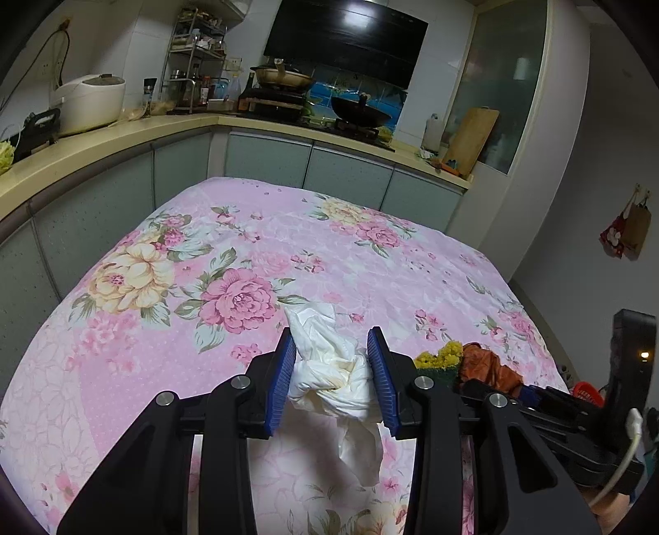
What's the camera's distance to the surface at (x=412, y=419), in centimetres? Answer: About 6.3 cm.
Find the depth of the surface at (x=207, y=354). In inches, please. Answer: About 7.0 in.
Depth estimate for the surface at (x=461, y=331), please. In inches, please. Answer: About 11.0 in.
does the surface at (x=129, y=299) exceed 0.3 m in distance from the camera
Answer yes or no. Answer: No.
